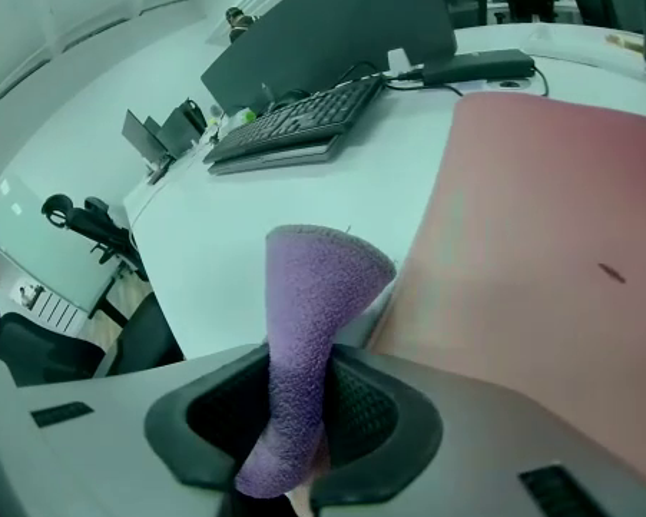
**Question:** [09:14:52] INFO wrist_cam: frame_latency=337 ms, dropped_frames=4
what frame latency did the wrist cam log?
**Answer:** 337 ms

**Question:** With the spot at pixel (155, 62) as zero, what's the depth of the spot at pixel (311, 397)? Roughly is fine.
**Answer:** about -1964 millimeters

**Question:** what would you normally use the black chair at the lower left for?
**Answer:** It's for sitting on.

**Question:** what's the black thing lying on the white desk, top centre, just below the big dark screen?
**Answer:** a keyboard

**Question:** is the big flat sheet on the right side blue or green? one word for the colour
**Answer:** Pink

